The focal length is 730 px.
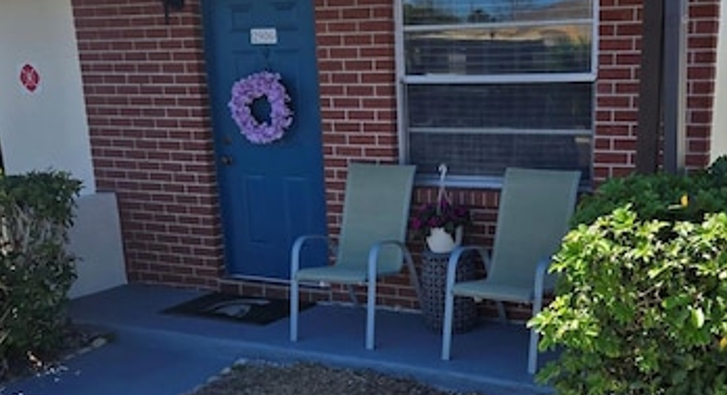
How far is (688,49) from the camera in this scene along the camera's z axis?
3.58 meters

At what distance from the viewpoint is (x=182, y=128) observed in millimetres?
5276

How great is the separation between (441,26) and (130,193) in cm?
271

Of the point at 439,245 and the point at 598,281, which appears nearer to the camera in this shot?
the point at 598,281

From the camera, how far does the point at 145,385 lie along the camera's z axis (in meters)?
4.13

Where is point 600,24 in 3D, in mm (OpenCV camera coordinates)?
(1279, -937, 3796)

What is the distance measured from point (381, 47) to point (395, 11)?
232mm

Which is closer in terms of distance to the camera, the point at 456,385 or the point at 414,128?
the point at 456,385

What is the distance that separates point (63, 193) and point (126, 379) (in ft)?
3.82

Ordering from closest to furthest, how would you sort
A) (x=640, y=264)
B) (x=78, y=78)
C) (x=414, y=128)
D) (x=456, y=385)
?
(x=640, y=264) → (x=456, y=385) → (x=414, y=128) → (x=78, y=78)

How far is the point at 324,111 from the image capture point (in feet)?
15.5

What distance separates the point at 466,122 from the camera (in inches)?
174

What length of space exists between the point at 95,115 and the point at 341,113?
2.07 meters

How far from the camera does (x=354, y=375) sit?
155 inches

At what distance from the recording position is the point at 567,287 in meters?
2.49

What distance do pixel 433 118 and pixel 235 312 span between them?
1817 mm

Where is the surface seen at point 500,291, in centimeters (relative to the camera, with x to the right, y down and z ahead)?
(70, 48, 366)

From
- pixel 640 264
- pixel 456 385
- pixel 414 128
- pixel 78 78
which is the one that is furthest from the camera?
pixel 78 78

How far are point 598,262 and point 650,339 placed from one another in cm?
30

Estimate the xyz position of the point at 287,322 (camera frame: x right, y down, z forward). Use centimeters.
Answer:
(-46, 78, 468)

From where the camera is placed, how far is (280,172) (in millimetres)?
5085

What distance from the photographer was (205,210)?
5333 mm

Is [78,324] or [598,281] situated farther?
[78,324]
